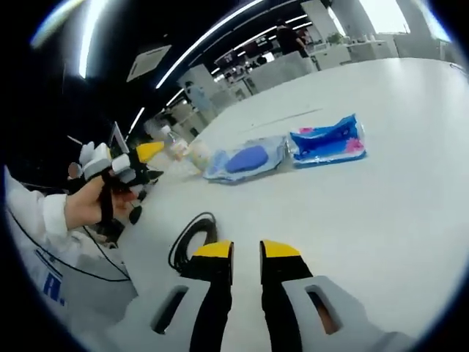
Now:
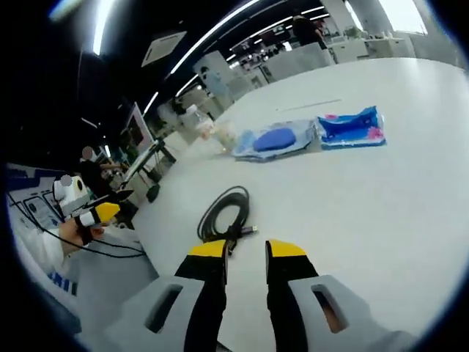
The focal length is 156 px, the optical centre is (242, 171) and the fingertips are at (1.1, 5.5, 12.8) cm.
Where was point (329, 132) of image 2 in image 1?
[302, 148]
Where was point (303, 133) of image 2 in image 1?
[275, 151]
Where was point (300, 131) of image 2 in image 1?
[272, 149]
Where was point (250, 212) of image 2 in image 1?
[218, 237]
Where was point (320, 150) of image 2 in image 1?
[292, 169]
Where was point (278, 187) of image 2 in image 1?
[245, 212]
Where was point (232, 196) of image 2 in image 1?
[201, 222]
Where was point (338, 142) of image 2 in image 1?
[312, 159]
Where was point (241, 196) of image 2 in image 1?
[209, 222]
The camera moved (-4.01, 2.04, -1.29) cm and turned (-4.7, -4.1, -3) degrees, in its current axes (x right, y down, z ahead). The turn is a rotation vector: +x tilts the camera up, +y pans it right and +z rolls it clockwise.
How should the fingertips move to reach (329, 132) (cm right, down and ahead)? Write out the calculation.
In image 1: (302, 148)
Lens distortion: too large to triangulate
Estimated depth ≈ 26.1 cm
Right of the camera ≈ 16.7 cm
Down from the camera ≈ -7.7 cm
From the fingertips = (right, down, depth) − fingertips = (16.7, -7.7, 26.1) − (1.1, 5.5, 12.8) = (15.6, -13.2, 13.3) cm
Would closing now pinch that exact spot? no
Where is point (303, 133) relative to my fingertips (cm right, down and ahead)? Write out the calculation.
In image 1: (275, 151)
Lens distortion: too large to triangulate
Estimated depth ≈ 30.2 cm
Right of the camera ≈ 12.8 cm
Down from the camera ≈ -8.2 cm
From the fingertips = (right, down, depth) − fingertips = (12.8, -8.2, 30.2) − (1.1, 5.5, 12.8) = (11.7, -13.7, 17.4) cm
Would closing now pinch that exact spot? no
